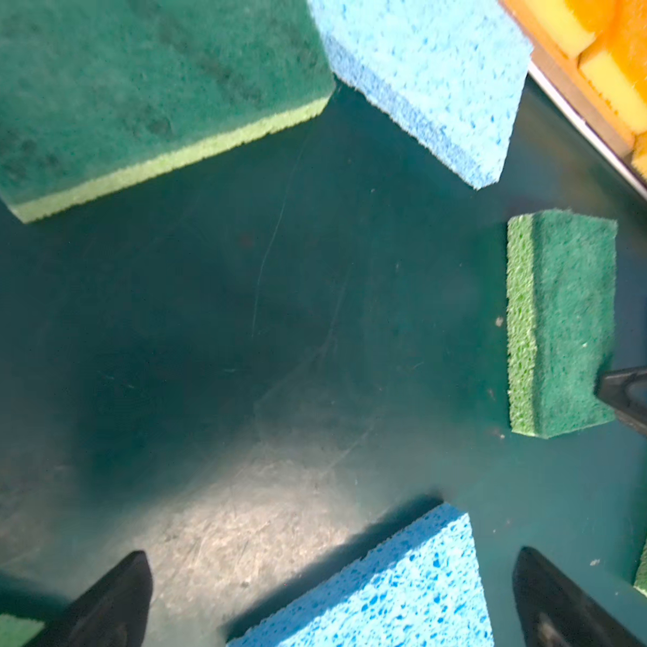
[request] How far are the fingers' ends from the pale-green underside located at x=521, y=326?
[reply] approximately 0.158 meters
